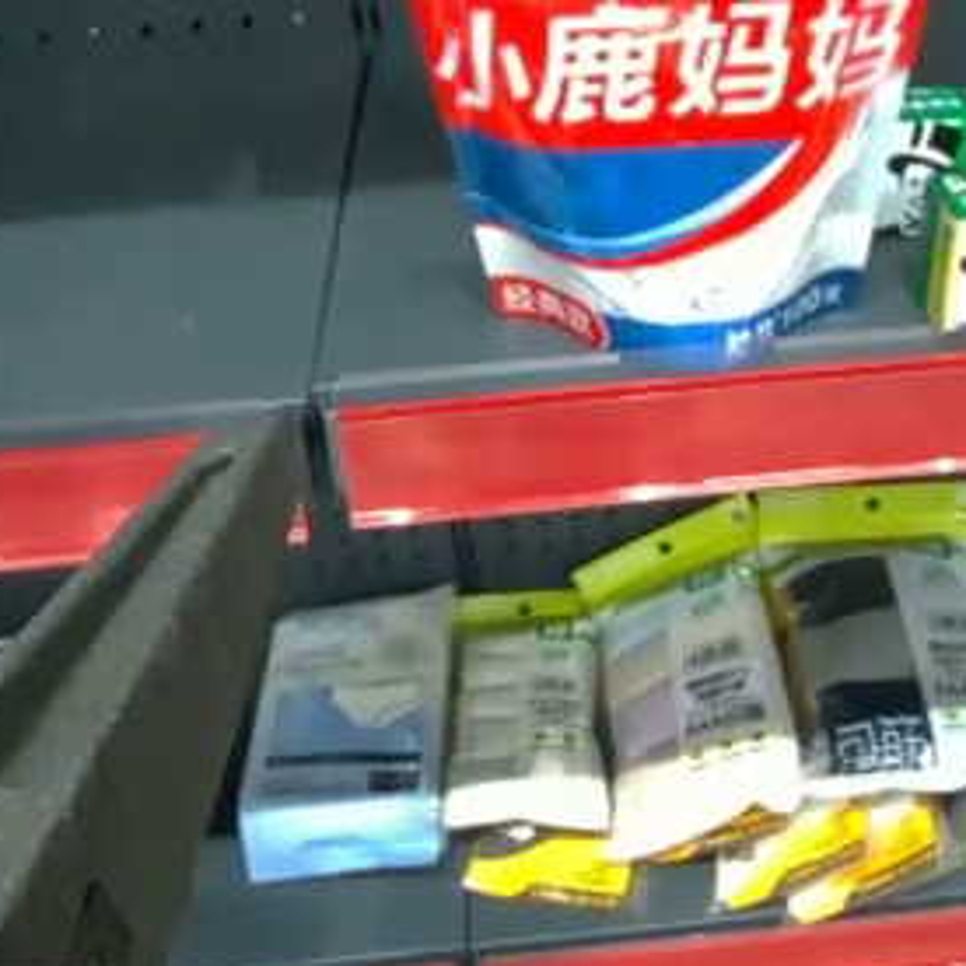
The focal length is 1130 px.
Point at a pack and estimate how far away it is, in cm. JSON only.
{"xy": [666, 5], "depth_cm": 31.1}
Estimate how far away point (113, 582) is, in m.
0.097
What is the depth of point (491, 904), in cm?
78.2
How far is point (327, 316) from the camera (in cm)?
41.6
